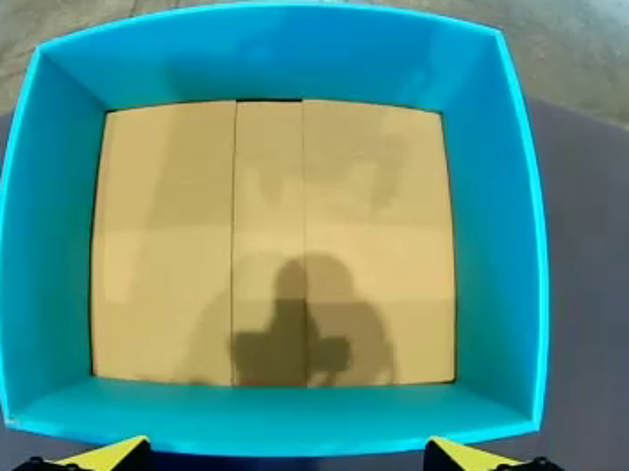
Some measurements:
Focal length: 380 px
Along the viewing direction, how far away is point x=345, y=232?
approximately 34.9 cm
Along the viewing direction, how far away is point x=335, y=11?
approximately 24.5 cm
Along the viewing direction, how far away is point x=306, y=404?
approximately 26.7 cm
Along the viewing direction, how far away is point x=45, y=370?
approximately 23.0 cm
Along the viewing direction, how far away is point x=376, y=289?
approximately 34.1 cm
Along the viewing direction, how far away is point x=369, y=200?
approximately 35.6 cm
